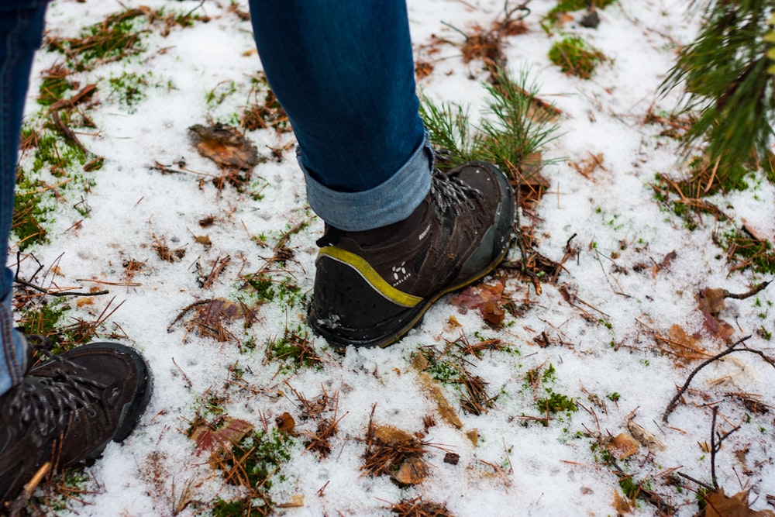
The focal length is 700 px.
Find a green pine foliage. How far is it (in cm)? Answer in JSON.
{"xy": [496, 129], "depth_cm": 99.9}
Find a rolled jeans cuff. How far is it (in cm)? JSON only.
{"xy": [374, 198], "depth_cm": 69.6}
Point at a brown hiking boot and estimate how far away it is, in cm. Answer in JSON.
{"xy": [412, 258], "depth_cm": 79.4}
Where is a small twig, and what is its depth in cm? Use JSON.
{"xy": [57, 293], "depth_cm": 84.2}
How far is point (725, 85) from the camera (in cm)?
56.0
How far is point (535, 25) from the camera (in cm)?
123.5
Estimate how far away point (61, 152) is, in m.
0.985
